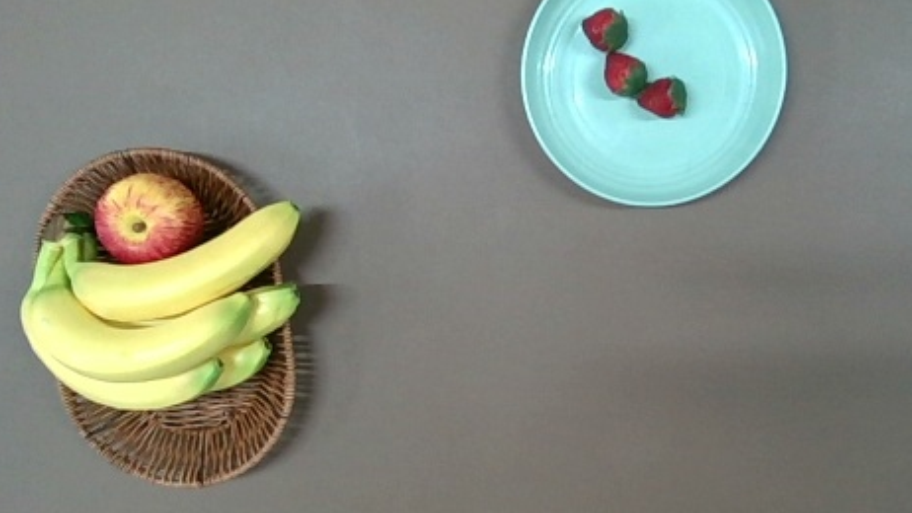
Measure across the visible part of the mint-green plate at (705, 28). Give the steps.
Actual size ≈ 19.9 cm
Edge pixels: (522, 72), (786, 72)
Apparent size = 786 - 522 = 264 px
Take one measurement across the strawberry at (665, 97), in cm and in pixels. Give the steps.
Actual size ≈ 3.7 cm
Edge pixels: (636, 97), (685, 97)
Apparent size = 685 - 636 = 49 px
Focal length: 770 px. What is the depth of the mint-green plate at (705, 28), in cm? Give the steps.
Distance from the camera = focal length × actual size / apparent size = 770 × 19.9 / 264 = 58.0 cm
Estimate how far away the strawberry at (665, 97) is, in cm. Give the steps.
Distance from the camera = focal length × actual size / apparent size = 770 × 3.7 / 49 = 58.1 cm
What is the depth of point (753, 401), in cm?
62.8
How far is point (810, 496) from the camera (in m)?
0.636
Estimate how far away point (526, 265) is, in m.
0.624
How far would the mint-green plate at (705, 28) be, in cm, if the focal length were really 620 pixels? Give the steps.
Distance from the camera = focal length × actual size / apparent size = 620 × 19.9 / 264 = 46.7 cm
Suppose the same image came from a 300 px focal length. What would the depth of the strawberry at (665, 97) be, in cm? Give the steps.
Distance from the camera = focal length × actual size / apparent size = 300 × 3.7 / 49 = 22.7 cm
